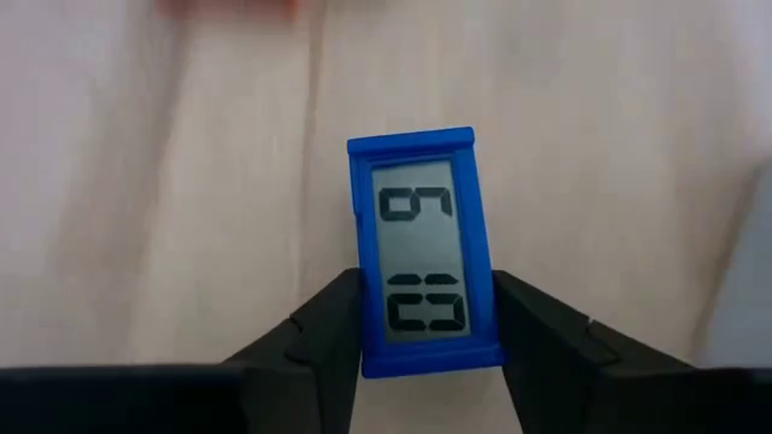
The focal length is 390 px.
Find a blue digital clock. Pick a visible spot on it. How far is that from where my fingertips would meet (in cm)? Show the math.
Where the fingertips would meet: pixel (425, 286), depth ~ 10.9 cm
Blue digital clock: pixel (430, 333), depth ~ 9.8 cm
Ahead = object depth - fingertip depth = 9.8 - 10.9 = -1.1 cm
Right of the fingertips ~ 0.0 cm
Down from the fingertips ~ 1.0 cm
Straight-line distance = sqrt(ahead**2 + right**2 + down**2) = sqrt((-1.1)**2 + 0.0**2 + 1.0**2) = 1.5 cm
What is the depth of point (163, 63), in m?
0.15
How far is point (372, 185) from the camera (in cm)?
10.6
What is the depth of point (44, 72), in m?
0.14
